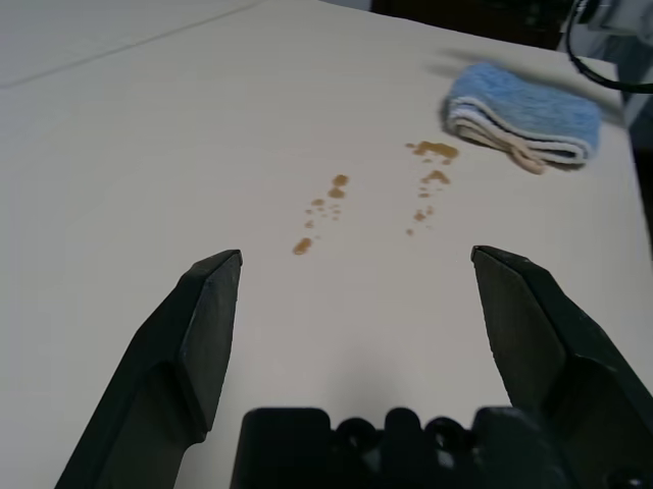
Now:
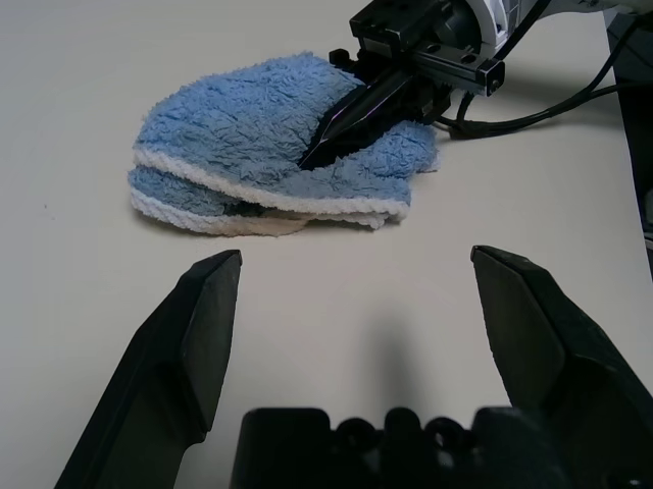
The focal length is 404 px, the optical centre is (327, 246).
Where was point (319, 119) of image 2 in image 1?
moved
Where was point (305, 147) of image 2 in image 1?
moved
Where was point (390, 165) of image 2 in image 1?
moved
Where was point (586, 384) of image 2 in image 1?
on the gripper
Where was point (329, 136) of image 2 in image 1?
moved
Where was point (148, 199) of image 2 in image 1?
hidden
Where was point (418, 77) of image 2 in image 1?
moved
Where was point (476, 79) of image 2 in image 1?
moved
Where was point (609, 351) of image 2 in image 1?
on the gripper
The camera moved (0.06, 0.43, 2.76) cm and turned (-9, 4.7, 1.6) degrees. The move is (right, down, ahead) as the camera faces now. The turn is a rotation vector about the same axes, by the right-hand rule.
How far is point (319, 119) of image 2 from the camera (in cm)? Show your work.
Same point in image 1: it moved, so can't triangulate
Depth ≈ 21.4 cm
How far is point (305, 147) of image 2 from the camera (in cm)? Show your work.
Same point in image 1: it moved, so can't triangulate
Depth ≈ 21.2 cm
